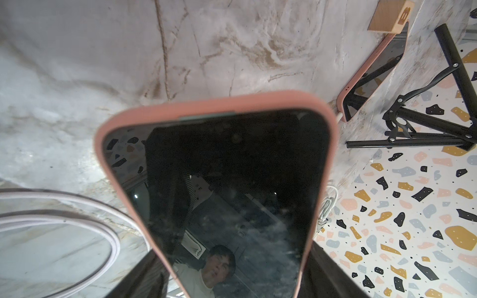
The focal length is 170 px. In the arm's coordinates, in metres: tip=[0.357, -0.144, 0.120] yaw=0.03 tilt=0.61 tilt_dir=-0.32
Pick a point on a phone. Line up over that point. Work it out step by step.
Phone: pixel (370, 76)
Going straight down, the gripper lands at: (177, 151)
Gap right in the image ≈ 0.318 m
Gap up in the image ≈ 0.023 m
Image right, in the arm's axes = (cos(yaw), sin(yaw)) = (cos(0.03), sin(0.03)) = (1.000, 0.030)
Image up, in the arm's axes = (-sin(yaw), cos(yaw)) = (-0.030, 1.000)
Move = gap right × image right + gap up × image up = 0.318 × (1.000, 0.030) + 0.023 × (-0.030, 1.000) = (0.317, 0.033) m
New position = tip + move = (0.357, -0.144) + (0.317, 0.033) = (0.674, -0.111) m
Length of the move = √(0.317² + 0.033²) = 0.319 m
Lined up before moving (within 0.02 m)? 0.319 ≥ 0.02, so no
